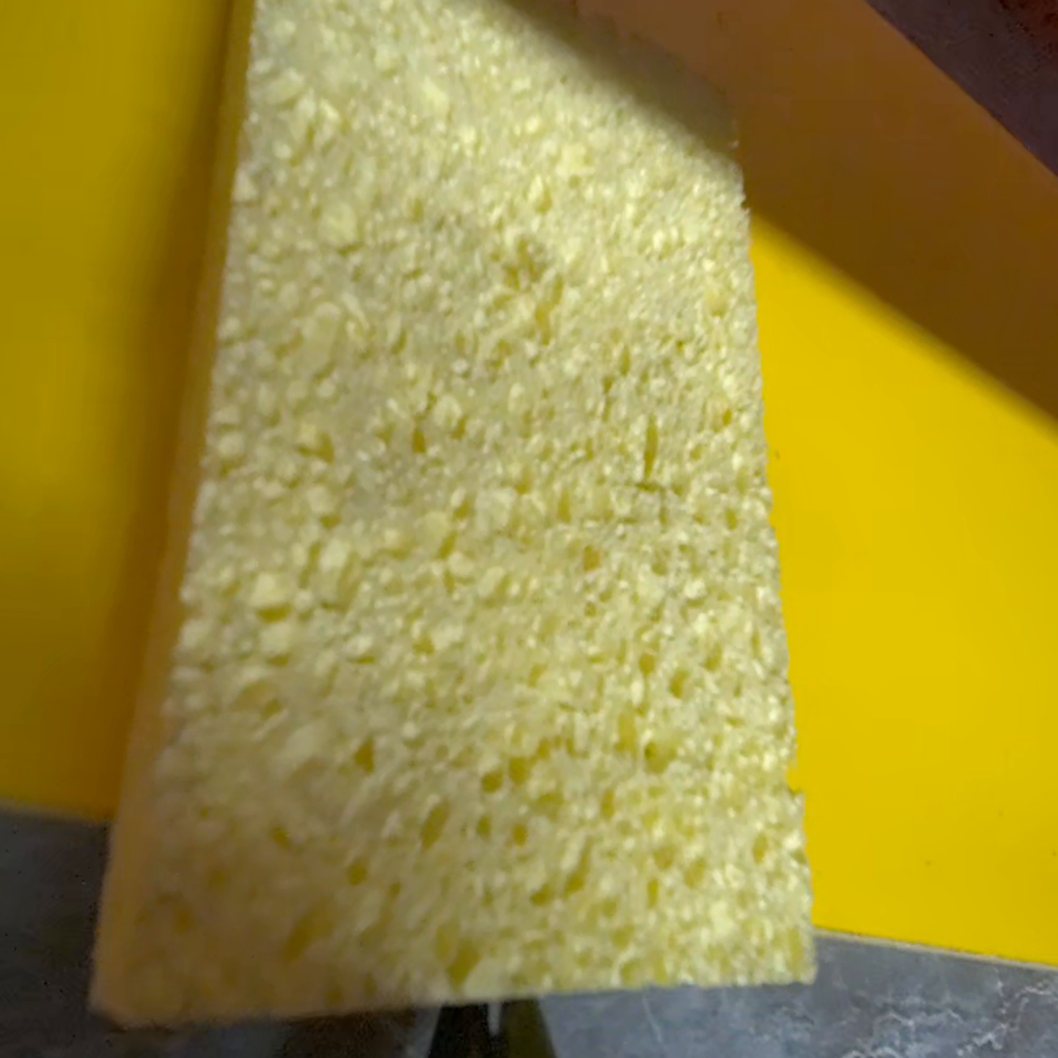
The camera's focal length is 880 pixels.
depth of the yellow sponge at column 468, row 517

9.1cm

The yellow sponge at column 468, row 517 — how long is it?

11.4cm

